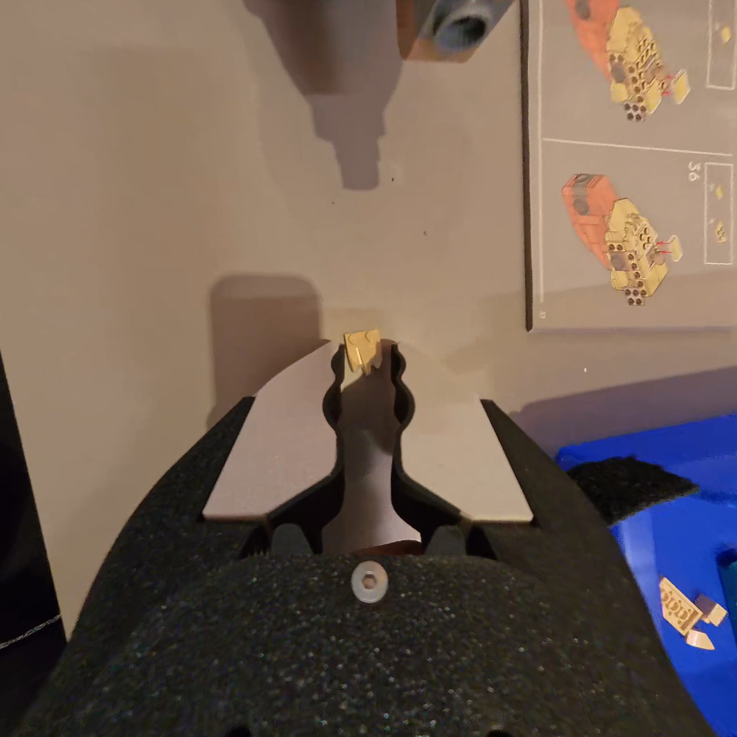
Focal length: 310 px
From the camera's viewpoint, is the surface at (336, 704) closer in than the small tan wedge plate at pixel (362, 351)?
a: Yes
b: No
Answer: a
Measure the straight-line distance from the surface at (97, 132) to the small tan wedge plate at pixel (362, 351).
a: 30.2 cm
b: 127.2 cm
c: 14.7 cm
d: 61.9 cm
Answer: c
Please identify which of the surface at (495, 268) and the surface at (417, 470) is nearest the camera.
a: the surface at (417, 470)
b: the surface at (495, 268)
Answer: a
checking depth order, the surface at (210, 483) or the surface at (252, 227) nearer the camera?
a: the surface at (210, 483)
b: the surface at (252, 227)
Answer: a
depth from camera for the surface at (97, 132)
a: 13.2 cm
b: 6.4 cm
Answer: a
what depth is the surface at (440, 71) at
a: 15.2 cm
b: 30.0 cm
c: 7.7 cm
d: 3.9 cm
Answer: a
